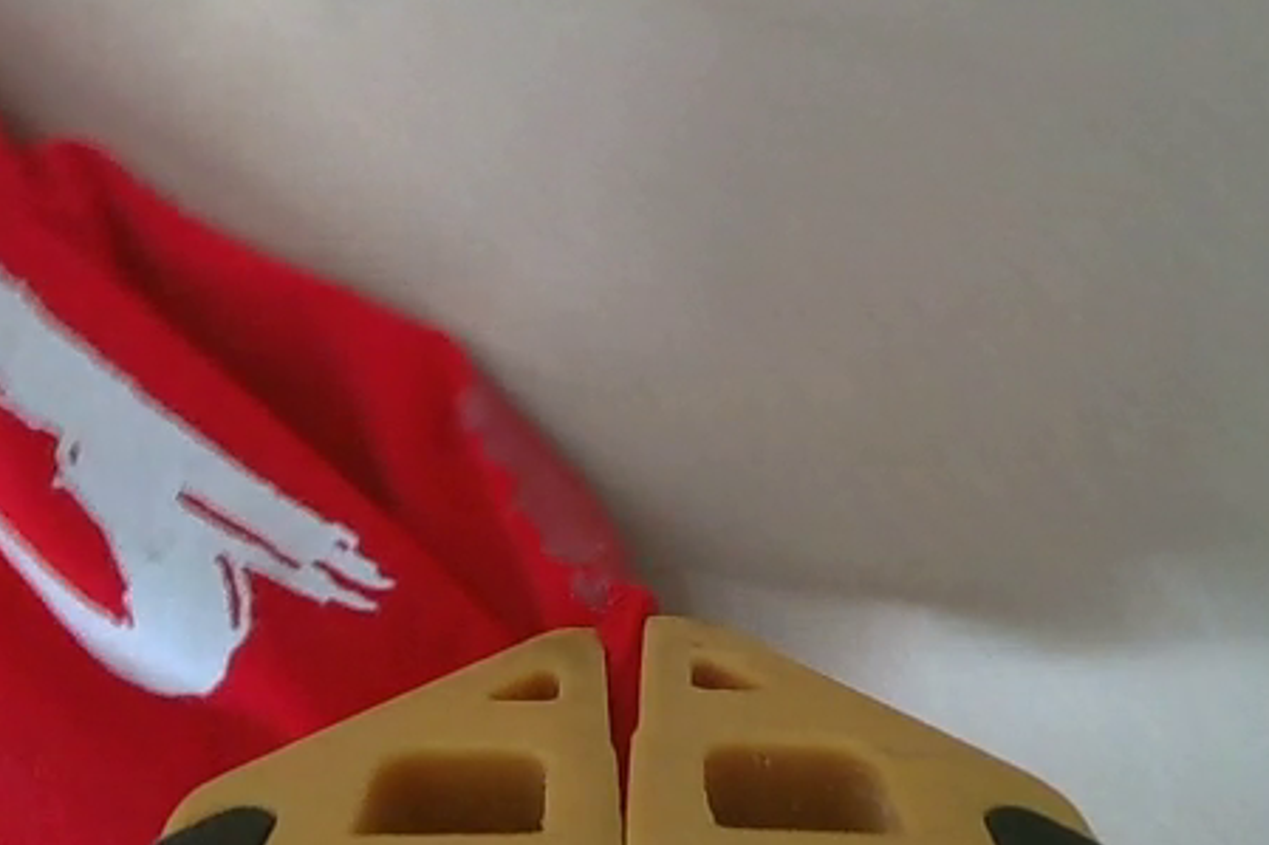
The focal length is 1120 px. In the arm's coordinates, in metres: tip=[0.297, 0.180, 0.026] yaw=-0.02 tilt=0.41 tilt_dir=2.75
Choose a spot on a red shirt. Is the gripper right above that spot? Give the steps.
Red shirt: at (97, 544)
Spot straight below the gripper: (697, 577)
Gap right in the picture ≈ -0.054 m
Gap up in the picture ≈ 0.003 m
Picture right, in the arm's axes = (cos(yaw), sin(yaw)) = (cos(-0.02), sin(-0.02)) = (1.000, -0.020)
Picture up, in the arm's axes = (-sin(yaw), cos(yaw)) = (0.020, 1.000)
Move = gap right × picture right + gap up × picture up = -0.054 × (1.000, -0.020) + 0.003 × (0.020, 1.000) = (-0.054, 0.004) m
New position = tip + move = (0.297, 0.180) + (-0.054, 0.004) = (0.243, 0.184) m
Distance to move = √((-0.054)² + 0.004²) = 0.054 m
Lined up (within 0.02 m)? 0.054 ≥ 0.02, so no
